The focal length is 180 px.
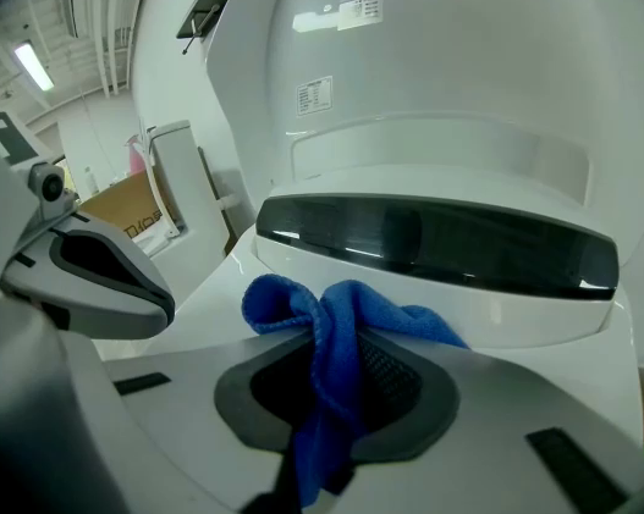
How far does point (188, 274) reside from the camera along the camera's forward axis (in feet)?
1.93

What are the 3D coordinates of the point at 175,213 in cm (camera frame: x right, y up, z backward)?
(-47.3, 12.8, -50.9)

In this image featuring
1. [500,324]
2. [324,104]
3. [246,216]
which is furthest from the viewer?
[246,216]

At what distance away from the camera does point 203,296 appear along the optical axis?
0.587 feet

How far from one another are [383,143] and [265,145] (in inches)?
5.79

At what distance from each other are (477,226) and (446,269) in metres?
0.03

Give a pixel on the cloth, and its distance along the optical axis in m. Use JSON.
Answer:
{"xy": [336, 314], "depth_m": 0.102}

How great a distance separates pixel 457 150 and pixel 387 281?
133mm

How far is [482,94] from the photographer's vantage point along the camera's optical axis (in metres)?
0.08

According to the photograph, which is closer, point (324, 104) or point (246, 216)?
point (324, 104)

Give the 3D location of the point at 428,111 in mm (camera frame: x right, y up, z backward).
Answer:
(90, 125, -114)

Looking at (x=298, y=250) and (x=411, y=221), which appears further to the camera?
(x=298, y=250)

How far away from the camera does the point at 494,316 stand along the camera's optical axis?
0.08 m

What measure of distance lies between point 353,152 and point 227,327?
0.688 ft

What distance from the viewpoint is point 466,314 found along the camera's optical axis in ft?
0.28

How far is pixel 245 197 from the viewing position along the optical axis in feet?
2.35

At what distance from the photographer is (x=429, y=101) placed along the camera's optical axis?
4.31 inches

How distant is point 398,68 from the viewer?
10.8 centimetres
